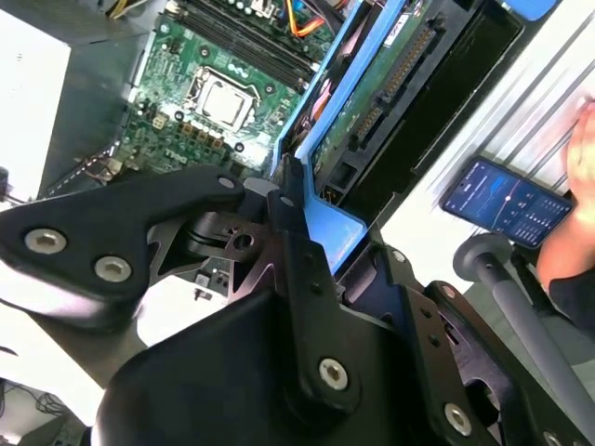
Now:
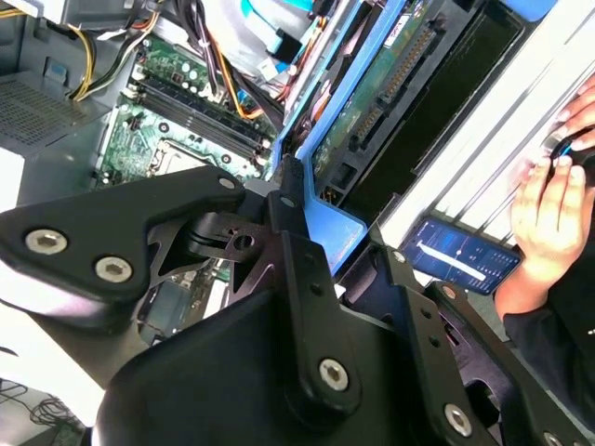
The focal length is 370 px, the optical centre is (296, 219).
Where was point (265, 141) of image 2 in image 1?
[314, 65]
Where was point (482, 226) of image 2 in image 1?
[533, 169]
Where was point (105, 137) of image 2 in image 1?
[140, 66]
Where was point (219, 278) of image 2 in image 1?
hidden
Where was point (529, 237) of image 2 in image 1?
[589, 177]
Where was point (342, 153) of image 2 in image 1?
moved
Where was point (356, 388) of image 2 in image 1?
on the gripper
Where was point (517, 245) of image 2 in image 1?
[569, 192]
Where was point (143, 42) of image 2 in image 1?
out of view
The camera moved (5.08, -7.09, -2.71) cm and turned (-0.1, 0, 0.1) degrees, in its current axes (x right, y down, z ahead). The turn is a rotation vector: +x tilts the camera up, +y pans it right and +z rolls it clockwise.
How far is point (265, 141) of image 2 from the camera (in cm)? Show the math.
In image 1: (314, 65)
Lens distortion: small
With the camera's turn undone = (314, 65) rotated by (0.1, 0, -0.1) degrees = (314, 64)
Parallax in y = 64 - 141 = -77 px
Pixels from centre = 64 - 219 = -155 px
Depth = (focal length * move down - pixels from centre * move ahead) / parallax = (370 * (-7.09) - (-155) * (-2.71)) / (-77) = (-2623.3 - 420.05) / (-77) = -3043.35 / (-77) = 39.5 cm
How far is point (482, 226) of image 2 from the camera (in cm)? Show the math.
In image 1: (533, 169)
Lens distortion: small
With the camera's turn undone = (533, 169) rotated by (0.1, 0, -0.1) degrees = (533, 168)
Parallax in y = 168 - 226 = -58 px
Pixels from centre = 168 - 219 = -51 px
Depth = (focal length * move down - pixels from centre * move ahead) / parallax = (370 * (-7.09) - (-51) * (-2.71)) / (-58) = (-2623.3 - 138.21) / (-58) = -2761.51 / (-58) = 47.6 cm
